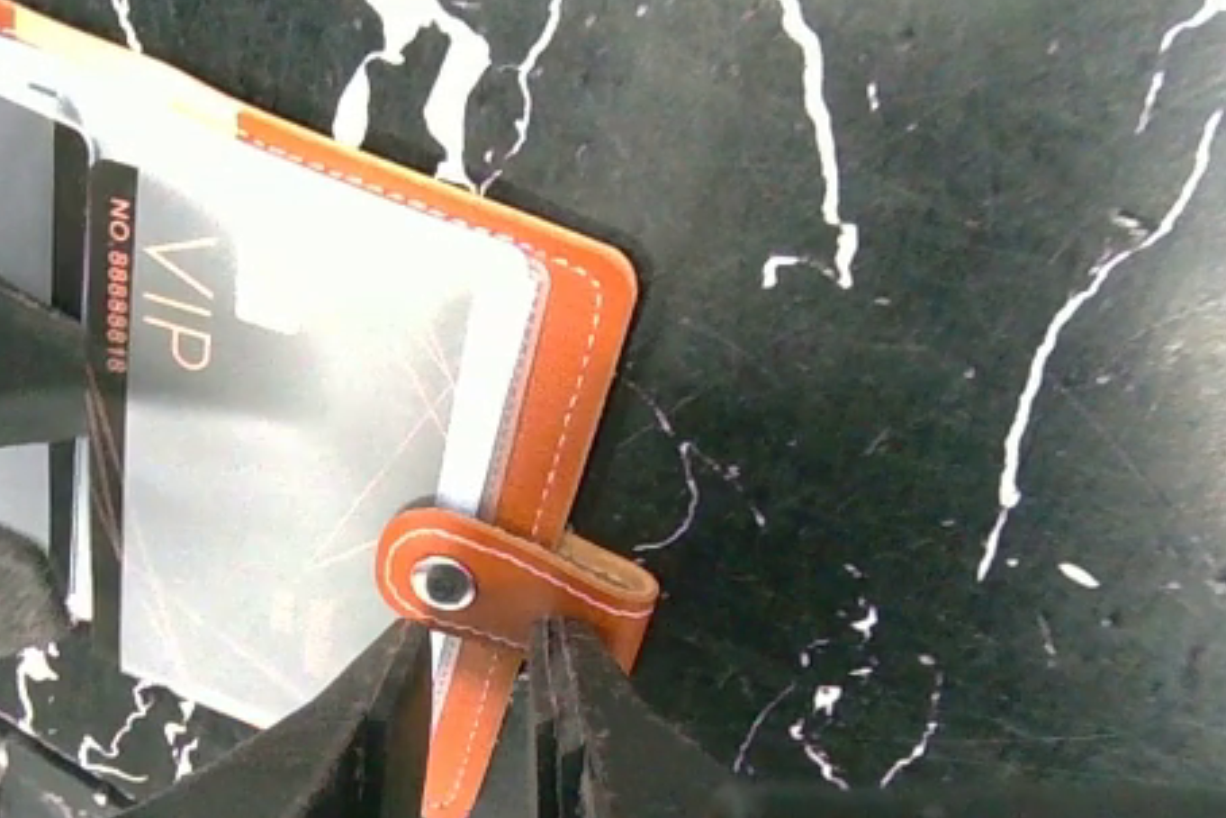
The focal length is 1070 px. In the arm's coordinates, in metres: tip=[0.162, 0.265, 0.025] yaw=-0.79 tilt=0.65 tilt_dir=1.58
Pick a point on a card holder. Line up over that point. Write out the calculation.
Card holder: at (530, 568)
Going straight down, the gripper lands at: (492, 624)
Offset right in the image ≈ 0.006 m
Offset up in the image ≈ 0.011 m
Image right, in the arm's axes = (cos(yaw), sin(yaw)) = (cos(-0.79), sin(-0.79)) = (0.704, -0.710)
Image up, in the arm's axes = (-sin(yaw), cos(yaw)) = (0.710, 0.704)
Move = offset right × image right + offset up × image up = 0.006 × (0.704, -0.710) + 0.011 × (0.710, 0.704) = (0.012, 0.003) m
Target = tip + move = (0.162, 0.265) + (0.012, 0.003) = (0.174, 0.268) m
Length of the move = √(0.012² + 0.003²) = 0.012 m
Lined up already (within 0.02 m)? 0.012 < 0.02, so yes
